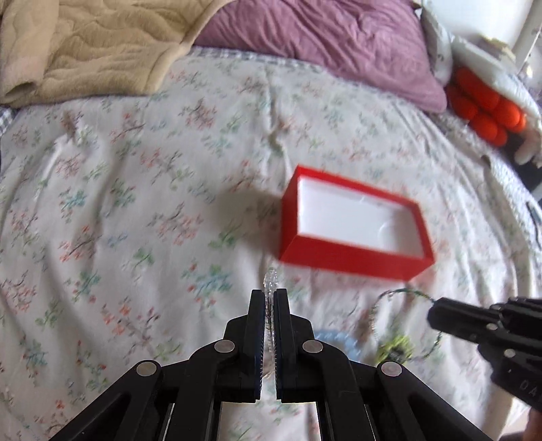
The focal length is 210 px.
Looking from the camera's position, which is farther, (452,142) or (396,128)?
(452,142)

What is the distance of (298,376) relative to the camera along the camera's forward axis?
2.70 inches

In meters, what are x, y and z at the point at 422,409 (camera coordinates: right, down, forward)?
(0.043, 0.051, 0.046)

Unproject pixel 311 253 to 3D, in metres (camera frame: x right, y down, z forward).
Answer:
(0.039, 0.025, 0.244)

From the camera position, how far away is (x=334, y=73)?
1.847 ft

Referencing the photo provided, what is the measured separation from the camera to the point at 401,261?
247 millimetres

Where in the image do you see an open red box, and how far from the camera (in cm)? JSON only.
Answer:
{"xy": [352, 251], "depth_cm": 23.6}

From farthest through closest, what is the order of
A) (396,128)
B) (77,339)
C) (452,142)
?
(452,142) → (396,128) → (77,339)

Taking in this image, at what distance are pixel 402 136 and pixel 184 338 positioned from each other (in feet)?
1.73

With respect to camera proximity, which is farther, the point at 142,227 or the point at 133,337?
the point at 142,227

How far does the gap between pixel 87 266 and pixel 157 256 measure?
8.4 centimetres

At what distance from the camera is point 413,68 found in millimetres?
572

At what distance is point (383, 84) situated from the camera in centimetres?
58.6

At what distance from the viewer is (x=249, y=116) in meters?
0.37

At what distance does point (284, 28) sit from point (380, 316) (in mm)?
651

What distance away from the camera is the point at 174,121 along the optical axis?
343mm

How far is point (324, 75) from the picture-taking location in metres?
0.48

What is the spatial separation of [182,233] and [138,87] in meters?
0.28

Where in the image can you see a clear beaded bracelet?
(271,276)
